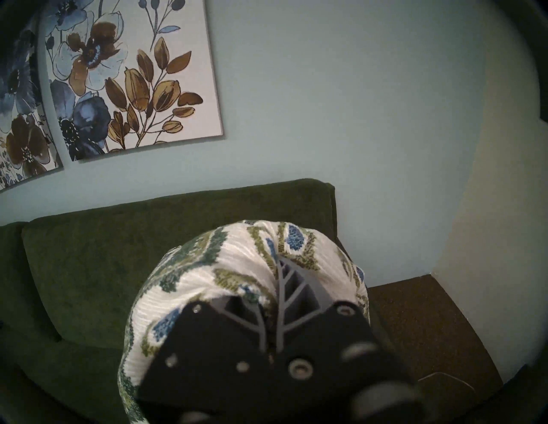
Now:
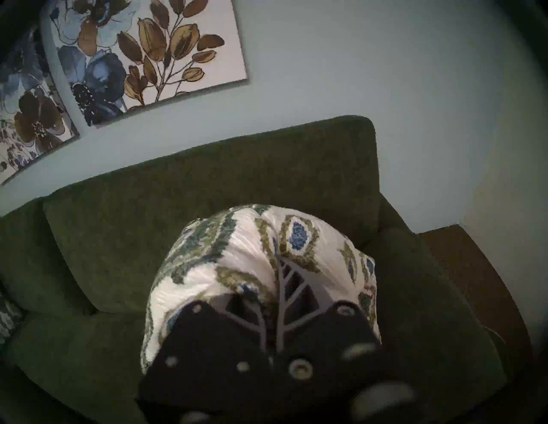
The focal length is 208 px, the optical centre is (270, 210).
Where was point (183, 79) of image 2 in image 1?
[163, 130]
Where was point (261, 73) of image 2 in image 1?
[236, 131]
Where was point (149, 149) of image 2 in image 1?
[125, 189]
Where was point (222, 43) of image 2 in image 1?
[200, 101]
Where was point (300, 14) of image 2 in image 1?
[274, 80]
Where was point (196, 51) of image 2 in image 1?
[176, 106]
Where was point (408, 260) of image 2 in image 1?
hidden
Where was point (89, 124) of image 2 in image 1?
[72, 159]
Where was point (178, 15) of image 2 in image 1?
[162, 71]
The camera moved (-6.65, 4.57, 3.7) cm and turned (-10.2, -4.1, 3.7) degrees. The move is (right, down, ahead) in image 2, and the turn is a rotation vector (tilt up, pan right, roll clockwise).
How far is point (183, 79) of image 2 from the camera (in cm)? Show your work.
Same point in image 1: (163, 130)
Lens distortion: too large to triangulate
Estimated depth ≈ 61.2 cm
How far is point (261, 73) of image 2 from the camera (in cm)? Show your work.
Same point in image 1: (236, 131)
Lens distortion: too large to triangulate
Estimated depth ≈ 64.9 cm
